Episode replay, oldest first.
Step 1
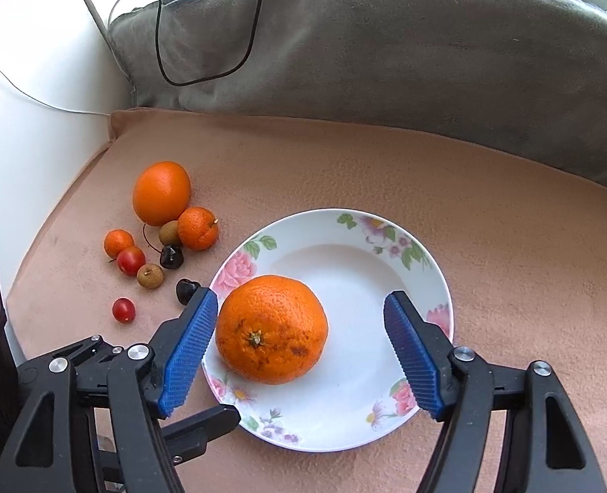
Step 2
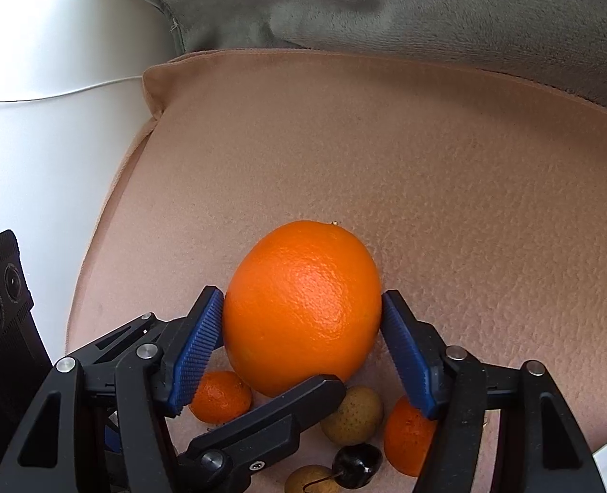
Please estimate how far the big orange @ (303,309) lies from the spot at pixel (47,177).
0.295m.

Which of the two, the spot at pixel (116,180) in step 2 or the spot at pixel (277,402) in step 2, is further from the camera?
The spot at pixel (116,180) in step 2.

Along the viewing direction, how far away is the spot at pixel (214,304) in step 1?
0.113m.

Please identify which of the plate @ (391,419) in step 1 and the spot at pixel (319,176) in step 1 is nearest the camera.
The plate @ (391,419) in step 1.

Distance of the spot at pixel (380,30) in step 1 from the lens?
0.187m.

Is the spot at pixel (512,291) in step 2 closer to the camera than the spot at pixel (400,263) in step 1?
Yes.

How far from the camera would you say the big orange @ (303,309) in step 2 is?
0.093m.

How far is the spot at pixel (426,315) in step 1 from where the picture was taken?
0.184m.

